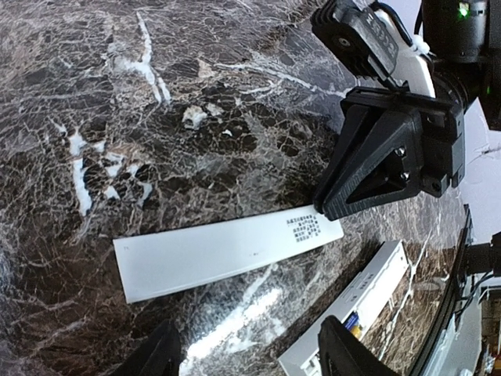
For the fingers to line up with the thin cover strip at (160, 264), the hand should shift 40 mm to the left.
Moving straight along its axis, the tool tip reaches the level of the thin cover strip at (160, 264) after 29 mm.
